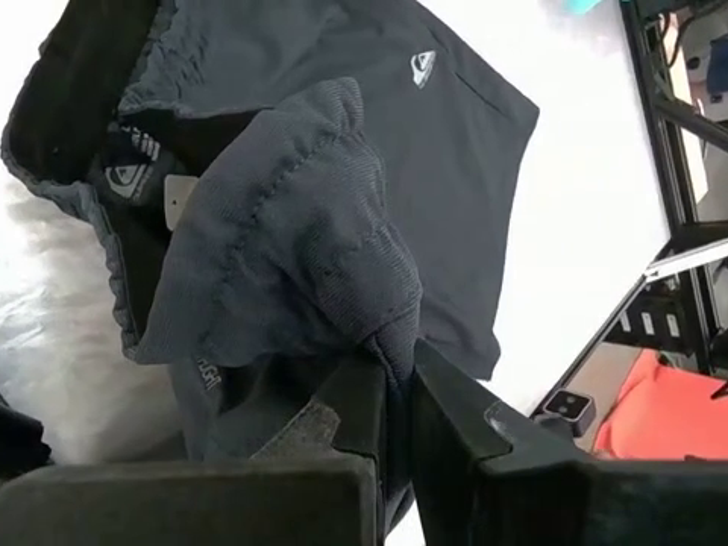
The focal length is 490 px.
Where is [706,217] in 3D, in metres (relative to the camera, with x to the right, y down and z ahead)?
(0.573, -0.093, 0.838)

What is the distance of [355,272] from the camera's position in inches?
4.04

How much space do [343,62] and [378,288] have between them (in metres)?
0.368

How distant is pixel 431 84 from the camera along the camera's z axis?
0.472 m

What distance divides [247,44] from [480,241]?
29.7 centimetres

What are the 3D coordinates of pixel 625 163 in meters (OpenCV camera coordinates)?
(0.382, -0.161, 0.729)

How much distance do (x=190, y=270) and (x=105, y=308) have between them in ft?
0.733

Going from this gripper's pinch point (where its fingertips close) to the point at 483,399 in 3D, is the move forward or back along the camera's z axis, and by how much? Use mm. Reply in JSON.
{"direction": "back", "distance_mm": 34}

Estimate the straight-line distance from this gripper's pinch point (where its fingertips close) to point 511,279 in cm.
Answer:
48.7

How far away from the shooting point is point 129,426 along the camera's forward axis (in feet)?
1.002

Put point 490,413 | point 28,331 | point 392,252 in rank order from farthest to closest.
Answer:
point 28,331 → point 392,252 → point 490,413

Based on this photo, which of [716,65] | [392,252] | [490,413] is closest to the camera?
[490,413]

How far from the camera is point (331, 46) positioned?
0.414 meters

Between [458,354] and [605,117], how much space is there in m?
0.426

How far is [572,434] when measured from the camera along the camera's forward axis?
56.1 cm

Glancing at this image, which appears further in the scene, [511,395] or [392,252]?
[511,395]

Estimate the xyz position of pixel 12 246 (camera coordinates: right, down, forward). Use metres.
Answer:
(-0.200, -0.015, 0.270)

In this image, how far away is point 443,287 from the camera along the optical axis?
1.607ft

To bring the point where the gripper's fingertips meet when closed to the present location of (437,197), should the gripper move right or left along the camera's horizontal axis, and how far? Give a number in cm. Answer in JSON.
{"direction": "right", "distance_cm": 6.5}

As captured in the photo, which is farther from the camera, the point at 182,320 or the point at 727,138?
the point at 727,138

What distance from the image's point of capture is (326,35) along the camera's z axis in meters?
0.410

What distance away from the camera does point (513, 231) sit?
568 mm

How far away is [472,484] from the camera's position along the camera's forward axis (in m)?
0.059

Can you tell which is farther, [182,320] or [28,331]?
[28,331]

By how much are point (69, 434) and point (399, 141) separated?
343 mm

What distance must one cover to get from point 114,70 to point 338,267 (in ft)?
0.869

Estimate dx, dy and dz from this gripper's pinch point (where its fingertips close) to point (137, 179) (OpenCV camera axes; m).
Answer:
(-0.145, -0.077, 0.186)
